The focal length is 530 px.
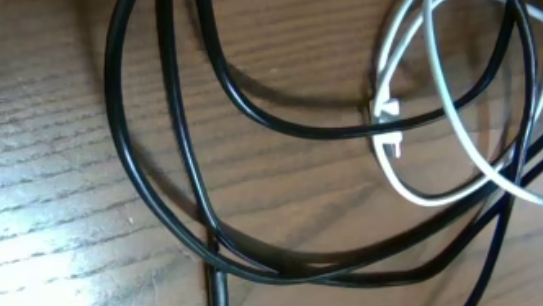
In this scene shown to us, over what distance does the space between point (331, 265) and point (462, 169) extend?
0.076 metres

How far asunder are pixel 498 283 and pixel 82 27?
0.251 m

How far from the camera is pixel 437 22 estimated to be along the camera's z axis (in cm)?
21.9

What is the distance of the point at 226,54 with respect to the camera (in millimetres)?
173

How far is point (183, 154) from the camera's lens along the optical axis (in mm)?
171

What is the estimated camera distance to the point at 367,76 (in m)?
0.208

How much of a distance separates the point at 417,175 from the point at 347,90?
0.058 metres

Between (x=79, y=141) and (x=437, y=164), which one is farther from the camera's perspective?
(x=437, y=164)

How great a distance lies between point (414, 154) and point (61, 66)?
151mm

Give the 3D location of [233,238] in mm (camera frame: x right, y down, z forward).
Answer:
(-15, 31, 196)

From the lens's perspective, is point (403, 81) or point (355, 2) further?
point (403, 81)

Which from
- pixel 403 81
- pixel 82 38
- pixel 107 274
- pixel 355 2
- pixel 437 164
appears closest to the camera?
pixel 82 38

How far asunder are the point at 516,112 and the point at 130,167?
185mm

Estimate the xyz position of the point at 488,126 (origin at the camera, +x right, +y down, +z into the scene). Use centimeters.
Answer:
(9.3, -1.1, 25.4)

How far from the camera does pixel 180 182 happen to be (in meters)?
0.177

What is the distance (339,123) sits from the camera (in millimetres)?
207

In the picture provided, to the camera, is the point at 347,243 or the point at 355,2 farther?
the point at 347,243

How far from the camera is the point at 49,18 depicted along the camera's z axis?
0.456 feet

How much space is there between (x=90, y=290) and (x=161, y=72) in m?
0.076

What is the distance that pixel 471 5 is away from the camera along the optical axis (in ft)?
0.743

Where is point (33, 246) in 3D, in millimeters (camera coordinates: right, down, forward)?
(-74, 29, 154)

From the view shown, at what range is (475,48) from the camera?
235 millimetres

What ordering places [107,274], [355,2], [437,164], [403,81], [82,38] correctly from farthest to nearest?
[437,164], [403,81], [355,2], [107,274], [82,38]
